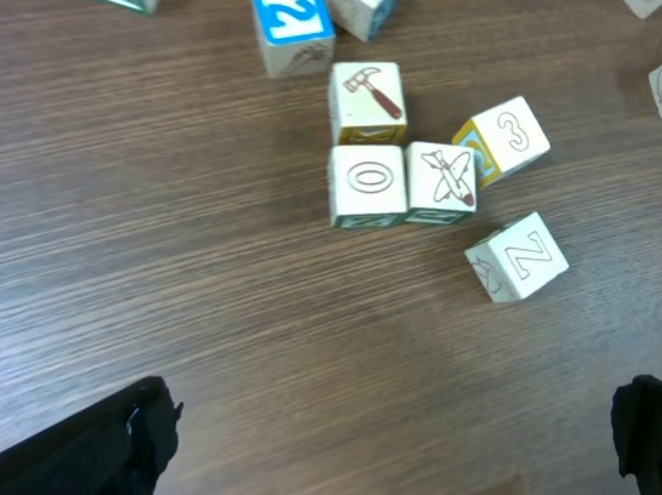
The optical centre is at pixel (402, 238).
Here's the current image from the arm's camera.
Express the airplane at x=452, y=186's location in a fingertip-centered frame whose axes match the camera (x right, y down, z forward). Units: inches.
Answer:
[0.9, -2.2, 4.4]
